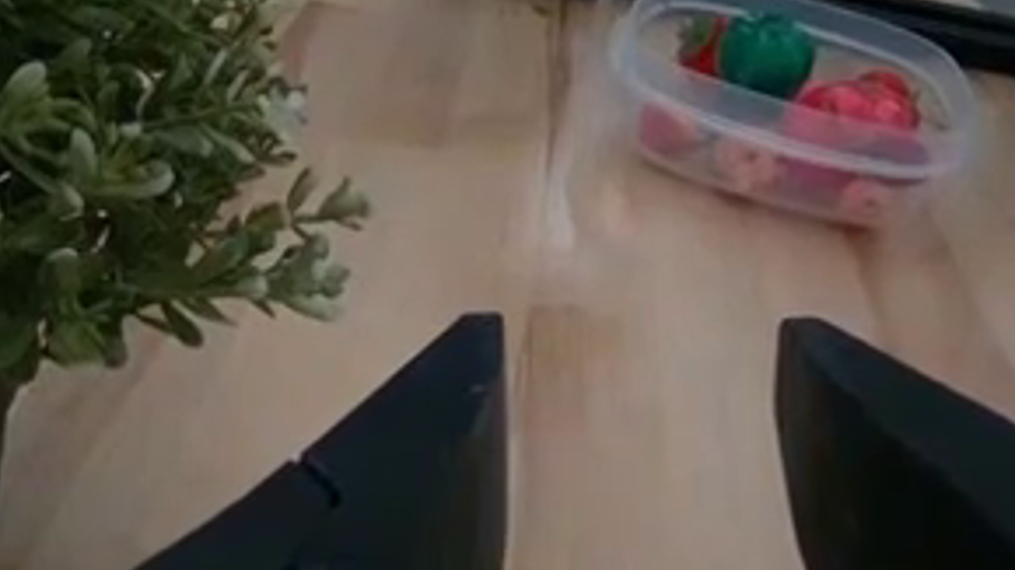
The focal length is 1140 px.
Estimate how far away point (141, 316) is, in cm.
18.8
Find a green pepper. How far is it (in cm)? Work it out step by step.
Position in the image: (768, 54)
Edges: (722, 37), (811, 69)
Size in pixels = sqrt((811 - 722)^2 + (69 - 37)^2) = 95 px
Physical size ≈ 4.6 cm
Depth = focal length * physical size / size in pixels = 1140 * 4.6 / 95 = 55.2 cm
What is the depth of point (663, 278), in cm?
43.4
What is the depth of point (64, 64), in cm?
16.5
